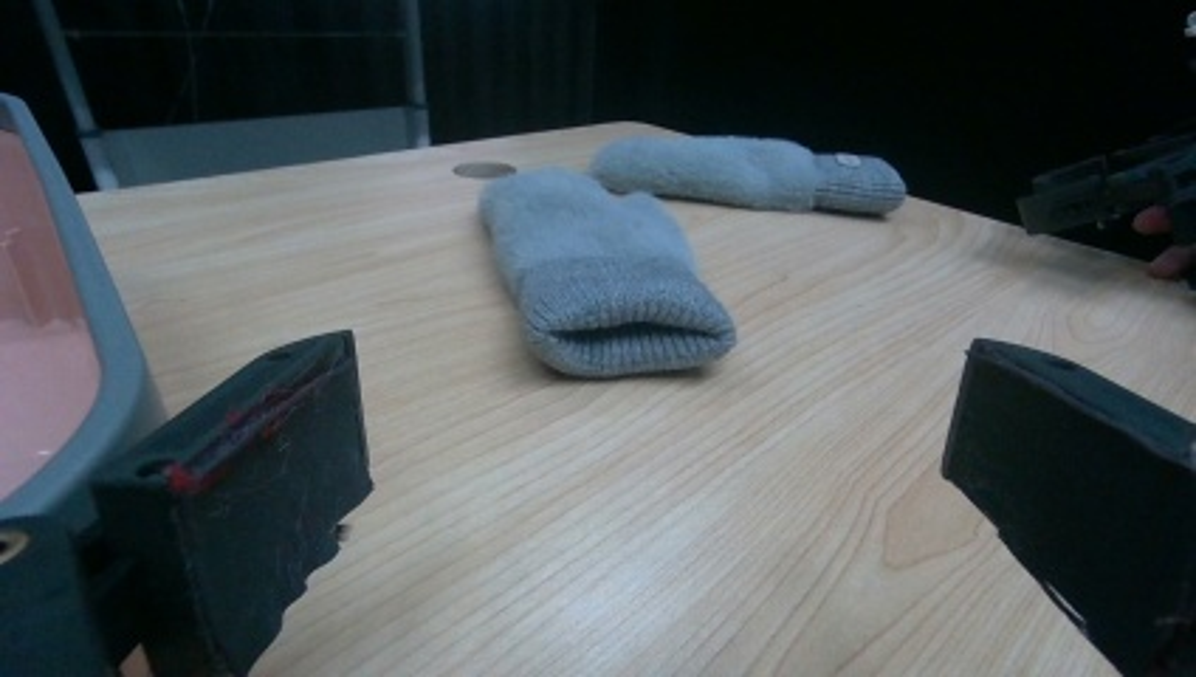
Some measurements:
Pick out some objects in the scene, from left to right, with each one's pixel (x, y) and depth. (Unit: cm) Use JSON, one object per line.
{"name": "gray knit mitten", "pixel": [602, 283], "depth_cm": 23.5}
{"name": "gray knit mitten", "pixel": [746, 173], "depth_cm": 43.7}

